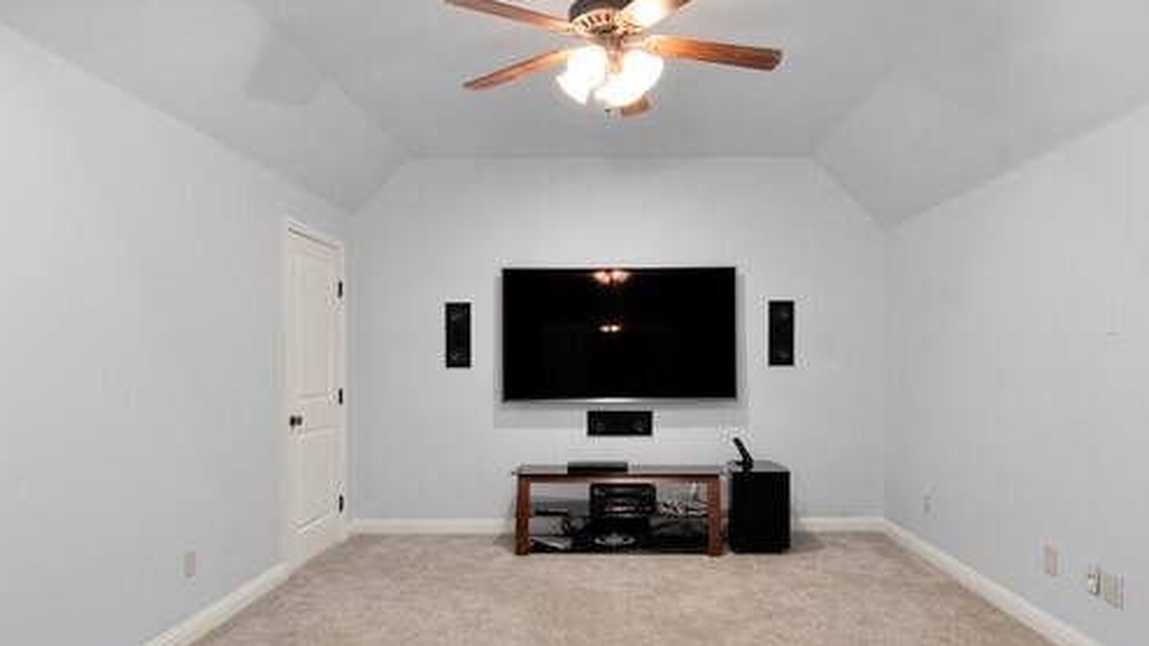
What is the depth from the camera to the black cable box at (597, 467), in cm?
436.7
